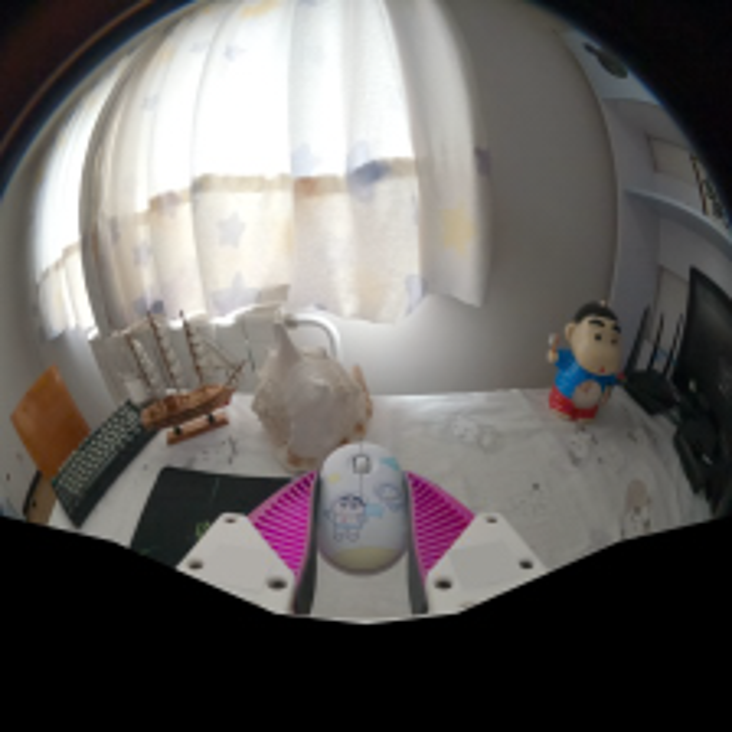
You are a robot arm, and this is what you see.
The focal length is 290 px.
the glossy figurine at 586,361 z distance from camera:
15.0 inches
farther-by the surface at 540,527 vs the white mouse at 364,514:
6.7 inches
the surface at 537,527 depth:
11.1 inches
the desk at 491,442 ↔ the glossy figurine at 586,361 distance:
8.8 inches
